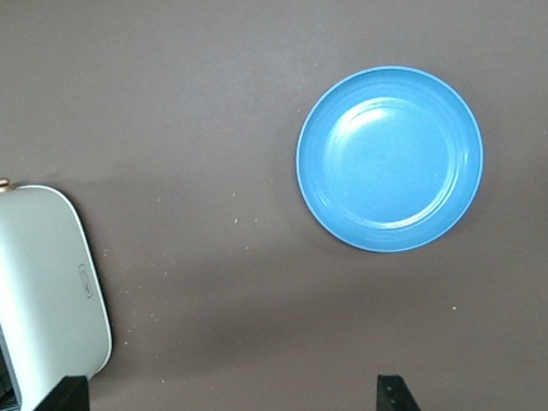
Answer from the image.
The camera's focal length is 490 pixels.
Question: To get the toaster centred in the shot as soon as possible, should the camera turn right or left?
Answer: Left.

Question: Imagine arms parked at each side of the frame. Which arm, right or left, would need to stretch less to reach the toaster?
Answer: Left.

